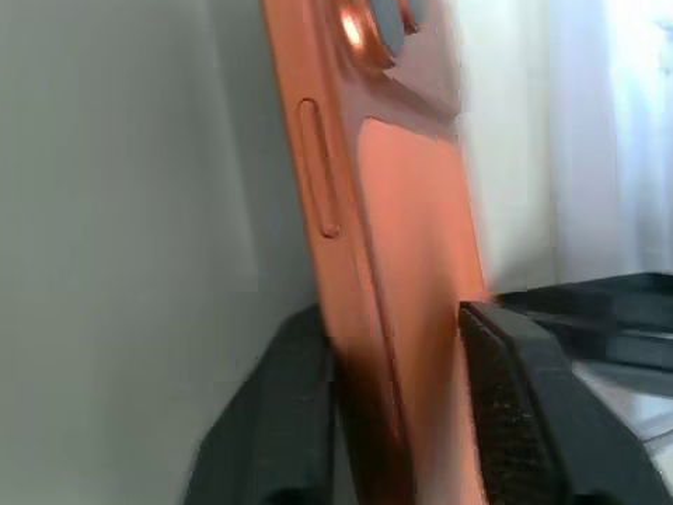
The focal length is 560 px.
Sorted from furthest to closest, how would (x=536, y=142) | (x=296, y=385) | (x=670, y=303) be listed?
1. (x=536, y=142)
2. (x=670, y=303)
3. (x=296, y=385)

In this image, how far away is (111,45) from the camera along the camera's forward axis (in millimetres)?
86

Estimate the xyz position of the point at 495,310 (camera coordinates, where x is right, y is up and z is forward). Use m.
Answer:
(0.026, -0.010, 0.090)

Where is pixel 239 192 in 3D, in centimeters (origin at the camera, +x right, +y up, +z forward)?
(-1.7, 1.0, 9.9)

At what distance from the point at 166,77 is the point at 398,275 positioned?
50 millimetres

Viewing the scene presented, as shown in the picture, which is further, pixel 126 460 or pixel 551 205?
pixel 551 205

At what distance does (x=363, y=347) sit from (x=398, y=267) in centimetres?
1.4

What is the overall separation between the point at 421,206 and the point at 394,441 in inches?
1.62

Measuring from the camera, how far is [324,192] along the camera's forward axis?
0.07m

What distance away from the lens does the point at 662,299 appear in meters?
0.14

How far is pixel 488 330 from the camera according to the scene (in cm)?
8.2

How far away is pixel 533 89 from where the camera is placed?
18.6 centimetres

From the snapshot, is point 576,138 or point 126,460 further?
point 576,138

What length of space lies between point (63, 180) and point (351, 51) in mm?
44

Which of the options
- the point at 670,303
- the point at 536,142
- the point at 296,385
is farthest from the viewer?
the point at 536,142

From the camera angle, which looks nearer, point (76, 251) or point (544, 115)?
point (76, 251)

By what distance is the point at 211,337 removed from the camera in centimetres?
9.0

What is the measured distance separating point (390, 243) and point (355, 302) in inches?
0.46

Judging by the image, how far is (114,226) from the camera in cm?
8.2

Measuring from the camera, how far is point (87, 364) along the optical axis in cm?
7.7

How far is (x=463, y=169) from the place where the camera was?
128 mm

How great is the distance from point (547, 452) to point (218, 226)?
0.06m

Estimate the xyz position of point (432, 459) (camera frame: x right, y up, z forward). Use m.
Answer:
(0.014, -0.031, 0.081)
